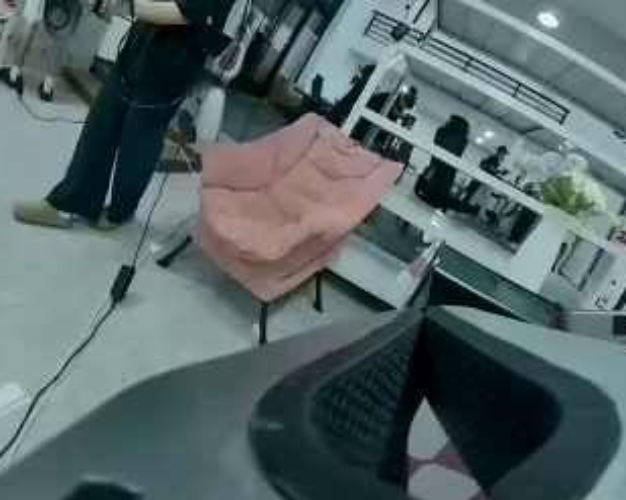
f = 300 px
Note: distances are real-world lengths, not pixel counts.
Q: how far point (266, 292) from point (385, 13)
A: About 26.0 ft
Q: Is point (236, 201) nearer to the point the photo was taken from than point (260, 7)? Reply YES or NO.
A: YES
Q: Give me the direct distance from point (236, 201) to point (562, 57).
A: About 6.2 ft
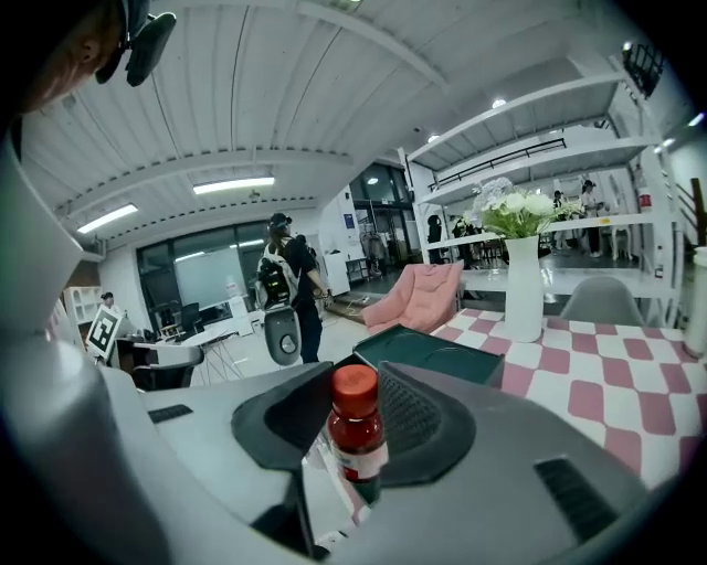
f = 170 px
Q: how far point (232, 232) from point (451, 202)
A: About 15.0 ft
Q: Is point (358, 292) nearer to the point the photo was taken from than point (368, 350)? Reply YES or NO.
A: NO
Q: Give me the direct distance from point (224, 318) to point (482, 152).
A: About 18.1 ft
